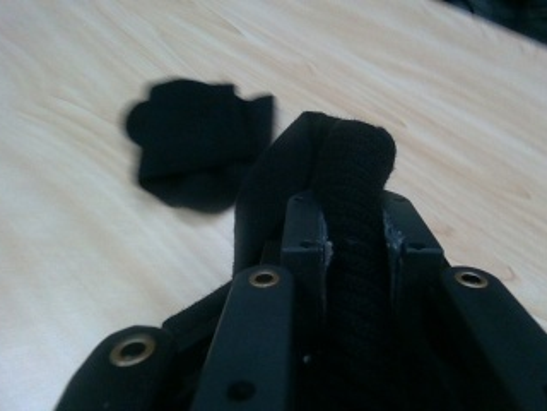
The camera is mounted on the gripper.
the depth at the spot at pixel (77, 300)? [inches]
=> It's about 7.9 in away.
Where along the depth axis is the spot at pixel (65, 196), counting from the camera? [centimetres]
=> I'd say 24.1 cm.
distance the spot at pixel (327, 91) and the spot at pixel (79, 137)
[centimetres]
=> Around 18.5 cm.
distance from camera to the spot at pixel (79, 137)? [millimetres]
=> The spot at pixel (79, 137) sits about 270 mm away.
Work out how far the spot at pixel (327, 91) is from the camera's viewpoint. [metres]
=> 0.297 m.
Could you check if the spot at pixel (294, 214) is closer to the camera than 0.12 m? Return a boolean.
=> true
